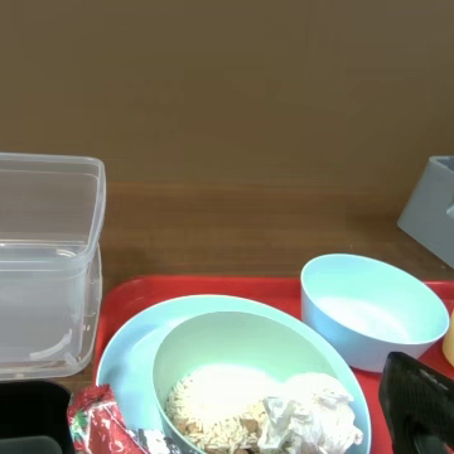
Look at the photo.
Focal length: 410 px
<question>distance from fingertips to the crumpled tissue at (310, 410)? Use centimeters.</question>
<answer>approximately 14.5 centimeters</answer>
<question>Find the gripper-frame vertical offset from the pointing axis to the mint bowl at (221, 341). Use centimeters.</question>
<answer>down: 13.4 centimeters</answer>
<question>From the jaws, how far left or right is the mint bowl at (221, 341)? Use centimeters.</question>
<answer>right: 2.7 centimeters</answer>
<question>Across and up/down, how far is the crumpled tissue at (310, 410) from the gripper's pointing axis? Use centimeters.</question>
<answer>right: 6.5 centimeters, down: 10.4 centimeters</answer>
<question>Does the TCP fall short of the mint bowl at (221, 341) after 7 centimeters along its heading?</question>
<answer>yes</answer>
